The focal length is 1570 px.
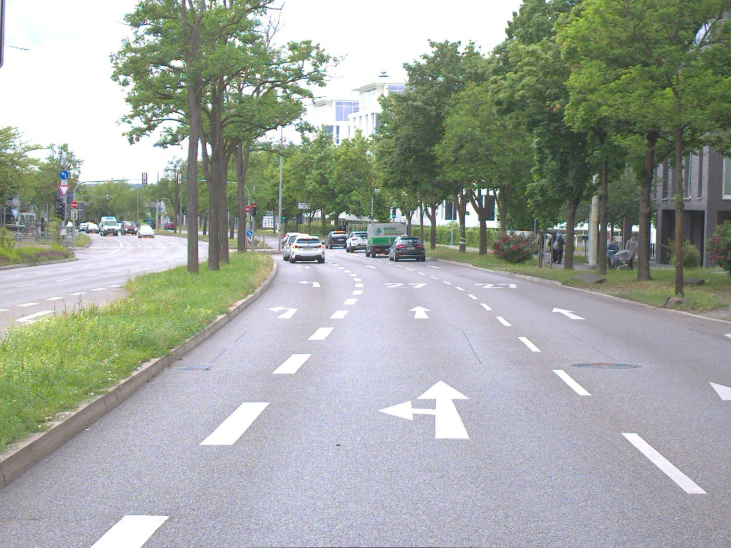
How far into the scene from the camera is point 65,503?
9.29m

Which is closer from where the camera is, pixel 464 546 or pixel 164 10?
pixel 464 546

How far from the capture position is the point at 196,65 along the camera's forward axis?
5460cm

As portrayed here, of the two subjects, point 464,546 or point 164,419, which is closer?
point 464,546

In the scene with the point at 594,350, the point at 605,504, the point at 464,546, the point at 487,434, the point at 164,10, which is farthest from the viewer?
the point at 164,10

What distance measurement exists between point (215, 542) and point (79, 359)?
23.8ft

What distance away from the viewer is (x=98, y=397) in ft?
44.6

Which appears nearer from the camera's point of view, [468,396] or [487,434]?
[487,434]

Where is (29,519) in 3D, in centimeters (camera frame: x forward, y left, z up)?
(883, 190, -137)

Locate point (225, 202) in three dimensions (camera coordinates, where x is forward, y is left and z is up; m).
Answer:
(53.98, 4.84, 2.44)

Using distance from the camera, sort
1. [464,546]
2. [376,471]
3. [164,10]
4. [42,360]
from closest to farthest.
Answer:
[464,546]
[376,471]
[42,360]
[164,10]

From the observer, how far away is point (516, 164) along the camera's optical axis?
7472cm

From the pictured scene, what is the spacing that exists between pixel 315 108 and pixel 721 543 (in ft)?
151

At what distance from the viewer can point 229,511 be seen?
8952 mm

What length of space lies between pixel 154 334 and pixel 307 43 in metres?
44.7

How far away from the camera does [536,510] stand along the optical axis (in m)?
8.96

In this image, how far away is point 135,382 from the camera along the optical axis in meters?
15.3

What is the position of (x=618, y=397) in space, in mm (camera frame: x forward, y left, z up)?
(15409, -2492, -1209)

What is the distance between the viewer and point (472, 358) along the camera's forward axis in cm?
2020

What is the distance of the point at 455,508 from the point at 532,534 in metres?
0.87

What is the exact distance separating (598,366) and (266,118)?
3503 centimetres

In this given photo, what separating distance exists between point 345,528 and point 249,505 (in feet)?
2.71

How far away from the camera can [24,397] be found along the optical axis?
12.5m
